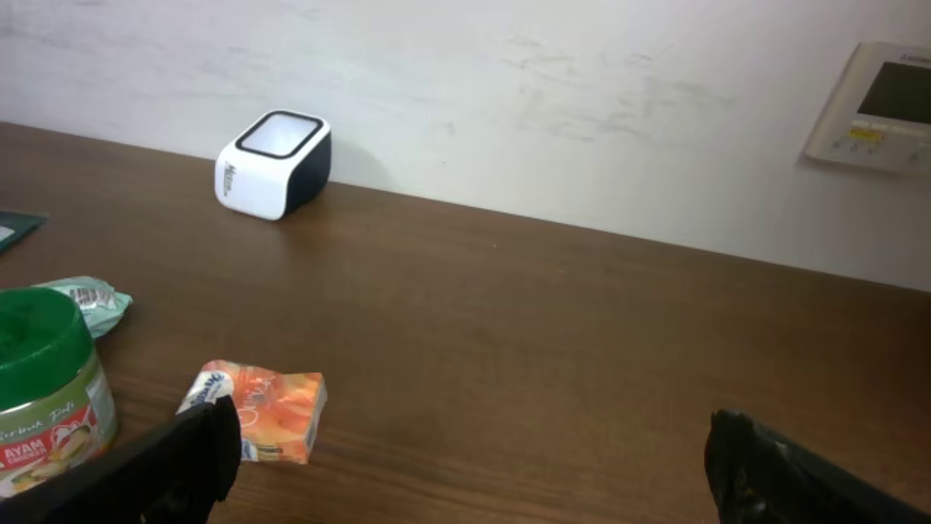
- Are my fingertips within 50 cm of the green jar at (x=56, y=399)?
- Yes
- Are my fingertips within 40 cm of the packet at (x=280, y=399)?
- Yes
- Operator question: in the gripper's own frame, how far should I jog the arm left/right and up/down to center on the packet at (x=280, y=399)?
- Left by 10.7 cm, down by 11.8 cm
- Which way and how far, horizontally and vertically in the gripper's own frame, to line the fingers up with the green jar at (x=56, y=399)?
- Left by 18.7 cm, down by 7.6 cm
